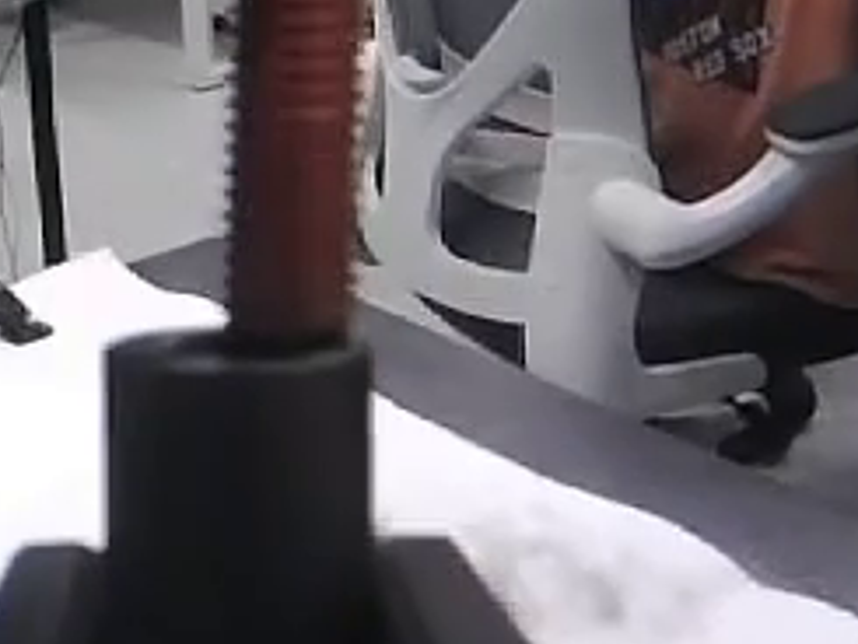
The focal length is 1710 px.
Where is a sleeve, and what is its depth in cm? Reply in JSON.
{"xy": [232, 635], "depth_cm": 10.6}
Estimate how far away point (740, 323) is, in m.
1.569
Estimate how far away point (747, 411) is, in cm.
178.0
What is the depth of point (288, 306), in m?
0.110
